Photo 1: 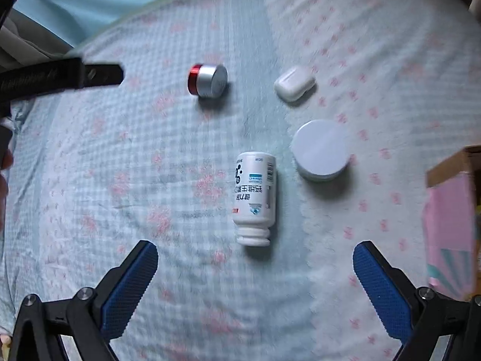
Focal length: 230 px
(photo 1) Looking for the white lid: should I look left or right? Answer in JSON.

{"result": "right"}

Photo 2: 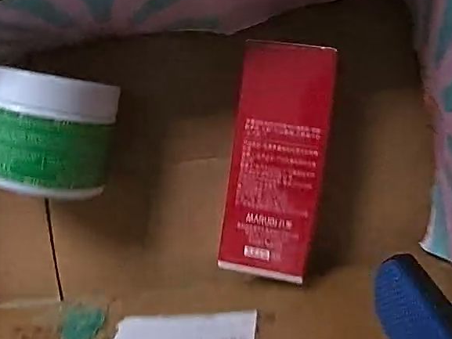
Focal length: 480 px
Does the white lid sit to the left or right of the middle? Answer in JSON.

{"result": "left"}

